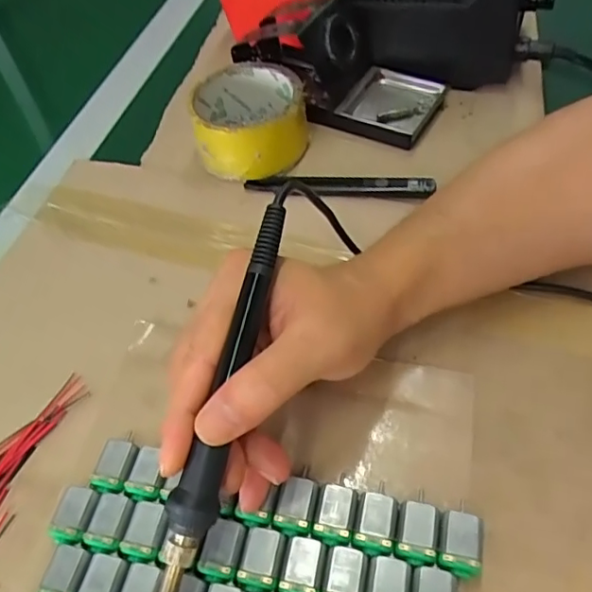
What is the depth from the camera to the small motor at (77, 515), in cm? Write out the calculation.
Edge pixels: (83, 487), (59, 543)
Actual size parallel to the image plane ≈ 3.1 cm
Size in pixels = √((83 - 59)² + (543 - 487)²) = 61 px
Focal length ≈ 570 px
Distance = focal length · actual size / size in pixels = 570 · 3.1 / 61 = 29.0 cm
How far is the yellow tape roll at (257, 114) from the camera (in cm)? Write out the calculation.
Edge pixels: (249, 62), (249, 180)
Actual size parallel to the image plane ≈ 9.1 cm
Size in pixels = 180 - 62 = 118 px
Distance = focal length · actual size / size in pixels = 570 · 9.1 / 118 = 44.0 cm
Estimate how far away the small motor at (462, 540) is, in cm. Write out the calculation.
Edge pixels: (463, 512), (458, 578)
Actual size parallel to the image plane ≈ 3.1 cm
Size in pixels = √((463 - 458)² + (578 - 512)²) = 66 px
Distance = focal length · actual size / size in pixels = 570 · 3.1 / 66 = 26.8 cm
